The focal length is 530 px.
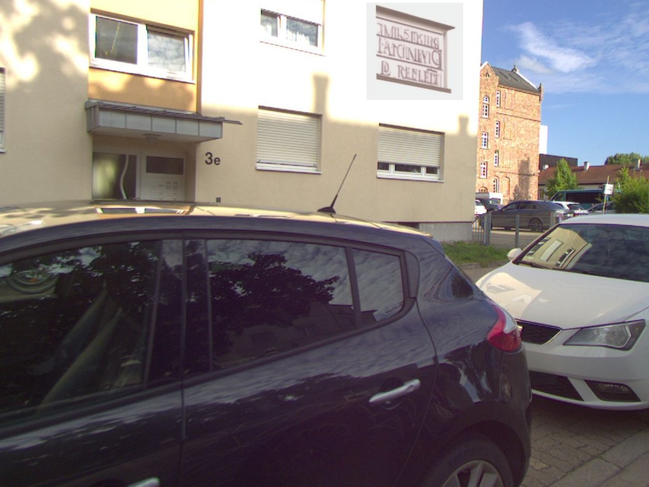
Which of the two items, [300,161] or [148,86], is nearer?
[148,86]

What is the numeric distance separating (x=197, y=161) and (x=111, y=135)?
169 cm

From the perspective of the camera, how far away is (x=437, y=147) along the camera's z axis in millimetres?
15108

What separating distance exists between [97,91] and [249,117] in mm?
3053

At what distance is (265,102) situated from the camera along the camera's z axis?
38.7ft

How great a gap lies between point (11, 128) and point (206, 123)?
327cm

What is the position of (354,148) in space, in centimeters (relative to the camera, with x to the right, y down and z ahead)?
(77, -231, 1331)

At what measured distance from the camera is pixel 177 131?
9.72 metres

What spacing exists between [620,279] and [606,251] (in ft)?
5.48

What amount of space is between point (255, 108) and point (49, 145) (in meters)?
4.15

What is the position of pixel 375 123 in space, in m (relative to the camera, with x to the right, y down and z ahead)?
(1.34, -3.01, 13.61)

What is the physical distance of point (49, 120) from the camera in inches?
378

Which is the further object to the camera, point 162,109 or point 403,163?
point 403,163

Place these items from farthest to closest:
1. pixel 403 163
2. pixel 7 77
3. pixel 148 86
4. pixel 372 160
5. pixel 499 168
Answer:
pixel 499 168
pixel 403 163
pixel 372 160
pixel 148 86
pixel 7 77

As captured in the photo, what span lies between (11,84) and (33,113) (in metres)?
0.54

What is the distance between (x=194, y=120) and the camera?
9.87 m

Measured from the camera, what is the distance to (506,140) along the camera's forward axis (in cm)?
7081

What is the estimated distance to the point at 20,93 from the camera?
9285 mm

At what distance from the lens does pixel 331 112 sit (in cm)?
1282

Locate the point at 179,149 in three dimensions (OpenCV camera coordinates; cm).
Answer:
(-306, -192, 1126)

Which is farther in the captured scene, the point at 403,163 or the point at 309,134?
the point at 403,163

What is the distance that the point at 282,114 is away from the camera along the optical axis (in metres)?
12.3

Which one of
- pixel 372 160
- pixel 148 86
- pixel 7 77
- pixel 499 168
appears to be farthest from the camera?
pixel 499 168
